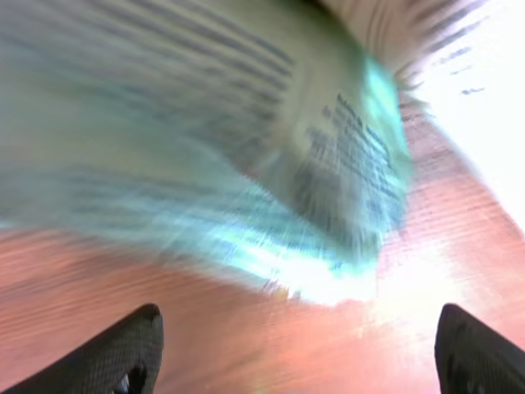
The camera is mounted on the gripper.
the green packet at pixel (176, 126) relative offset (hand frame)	Left: 0.03 m, up: 0.05 m and forward: 0.02 m.
